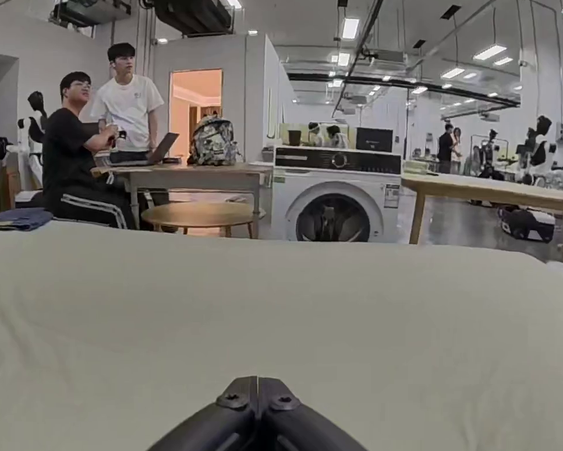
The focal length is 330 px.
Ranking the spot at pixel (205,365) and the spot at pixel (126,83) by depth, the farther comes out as the spot at pixel (126,83).
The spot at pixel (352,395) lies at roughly 369mm from the camera.
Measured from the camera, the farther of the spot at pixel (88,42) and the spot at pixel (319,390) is the spot at pixel (88,42).
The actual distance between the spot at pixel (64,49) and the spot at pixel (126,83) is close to 4014mm.
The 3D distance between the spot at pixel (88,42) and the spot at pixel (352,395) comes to 7036mm.
